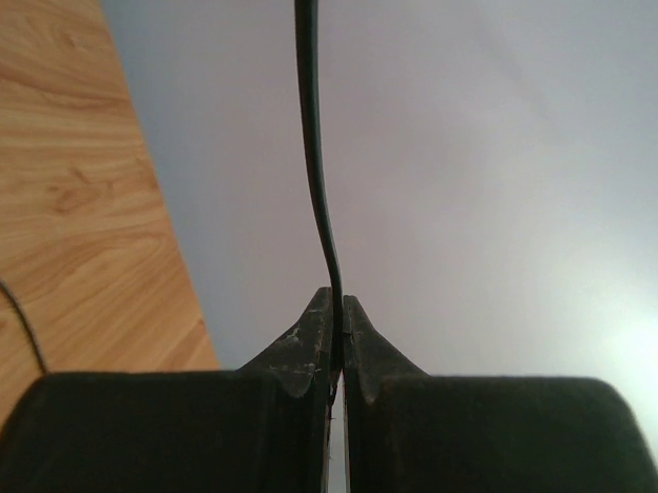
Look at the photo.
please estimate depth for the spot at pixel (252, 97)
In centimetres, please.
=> 51.6 centimetres
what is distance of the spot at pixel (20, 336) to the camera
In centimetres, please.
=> 22.9 centimetres
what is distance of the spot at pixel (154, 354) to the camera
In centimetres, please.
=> 36.5 centimetres
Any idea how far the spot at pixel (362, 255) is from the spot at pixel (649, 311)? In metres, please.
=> 0.435 metres
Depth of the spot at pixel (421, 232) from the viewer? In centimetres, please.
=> 55.7 centimetres
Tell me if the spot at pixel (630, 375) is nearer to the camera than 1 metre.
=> yes
